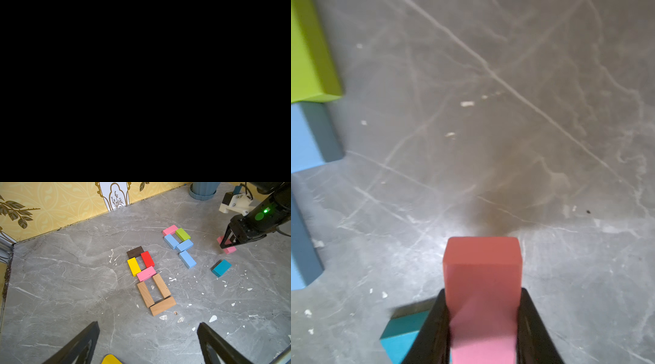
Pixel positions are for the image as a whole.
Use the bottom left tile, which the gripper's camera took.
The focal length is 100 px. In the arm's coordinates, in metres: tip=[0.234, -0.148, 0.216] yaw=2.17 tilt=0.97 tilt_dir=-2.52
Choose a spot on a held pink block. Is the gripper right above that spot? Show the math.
Held pink block: pixel (230, 249)
Where the gripper would land: (148, 328)
Error right in the picture: about 0.273 m
Error up in the picture: about 0.214 m
Picture right, in the arm's axes = (cos(yaw), sin(yaw)) = (cos(2.17), sin(2.17)) = (-0.564, 0.826)
Picture up, in the arm's axes = (-sin(yaw), cos(yaw)) = (-0.826, -0.564)
Move = error right * picture right + error up * picture up = 0.273 * (-0.564, 0.826) + 0.214 * (-0.826, -0.564) = (-0.331, 0.105) m
New position = tip + move = (0.234, -0.148) + (-0.331, 0.105) = (-0.097, -0.043) m
Distance to move = sqrt((-0.331)^2 + 0.105^2) = 0.347 m
Lined up (within 0.02 m)? 0.347 >= 0.02, so no
